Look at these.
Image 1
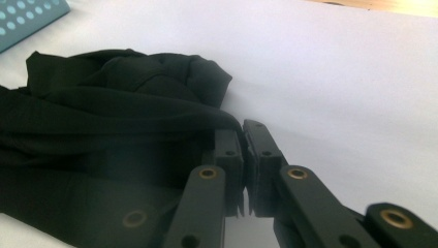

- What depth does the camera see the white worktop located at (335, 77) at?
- 7.8 inches
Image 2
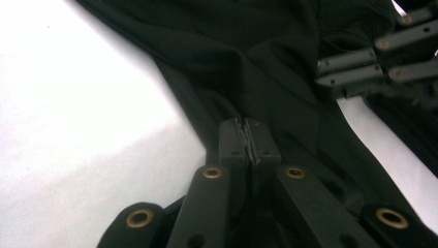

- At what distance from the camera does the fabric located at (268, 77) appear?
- 5.9 inches
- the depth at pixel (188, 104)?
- 4.1 inches
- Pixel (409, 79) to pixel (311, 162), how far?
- 3.0 inches
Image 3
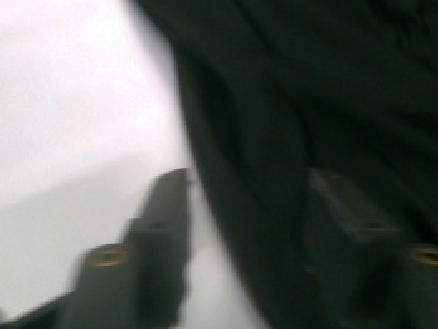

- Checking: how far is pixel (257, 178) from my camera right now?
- 5.8 inches
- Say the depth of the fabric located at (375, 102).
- 8.3 inches
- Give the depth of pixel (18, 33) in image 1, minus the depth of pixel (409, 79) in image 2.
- 7.8 inches
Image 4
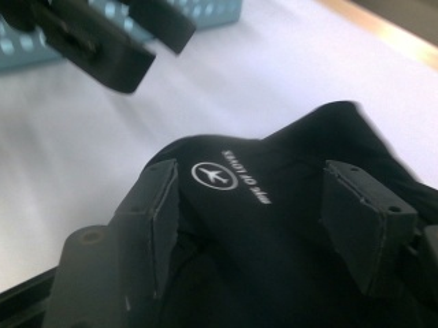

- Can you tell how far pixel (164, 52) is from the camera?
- 11.9 inches
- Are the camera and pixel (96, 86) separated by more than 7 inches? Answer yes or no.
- yes
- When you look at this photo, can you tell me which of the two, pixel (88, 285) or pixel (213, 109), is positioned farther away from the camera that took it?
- pixel (213, 109)
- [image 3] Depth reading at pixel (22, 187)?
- 4.4 inches
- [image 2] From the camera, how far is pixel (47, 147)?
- 3.5 inches
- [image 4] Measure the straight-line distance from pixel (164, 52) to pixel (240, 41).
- 3.3 inches
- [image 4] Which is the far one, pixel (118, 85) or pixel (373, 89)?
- pixel (373, 89)
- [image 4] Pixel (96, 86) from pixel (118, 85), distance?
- 5.9 inches
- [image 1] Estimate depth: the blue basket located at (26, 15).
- 13.1 inches
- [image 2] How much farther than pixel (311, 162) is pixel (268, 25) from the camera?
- 1.0 inches
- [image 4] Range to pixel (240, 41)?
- 12.7 inches
